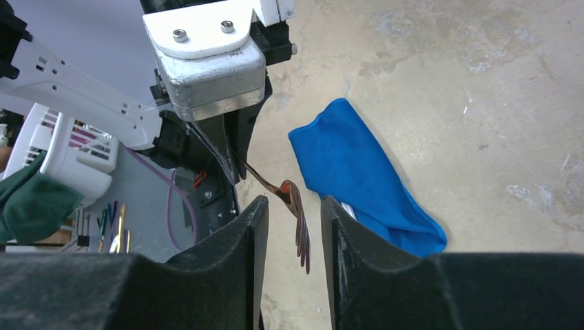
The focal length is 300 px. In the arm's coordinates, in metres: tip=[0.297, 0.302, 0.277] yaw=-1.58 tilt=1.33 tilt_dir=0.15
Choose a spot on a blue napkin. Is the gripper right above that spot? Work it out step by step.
Blue napkin: at (347, 171)
Where the gripper would land: (418, 251)
Error right in the image ≈ -0.069 m
Error up in the image ≈ 0.106 m
Image right, in the arm's axes = (cos(yaw), sin(yaw)) = (cos(-1.58), sin(-1.58)) = (-0.009, -1.000)
Image up, in the arm's axes = (-sin(yaw), cos(yaw)) = (1.000, -0.009)
Move = error right * image right + error up * image up = -0.069 * (-0.009, -1.000) + 0.106 * (1.000, -0.009) = (0.107, 0.068) m
Goal = tip + move = (0.297, 0.302) + (0.107, 0.068) = (0.404, 0.370) m
Distance to move = sqrt(0.107^2 + 0.068^2) = 0.127 m
Lined up (within 0.02 m)? 0.127 >= 0.02, so no
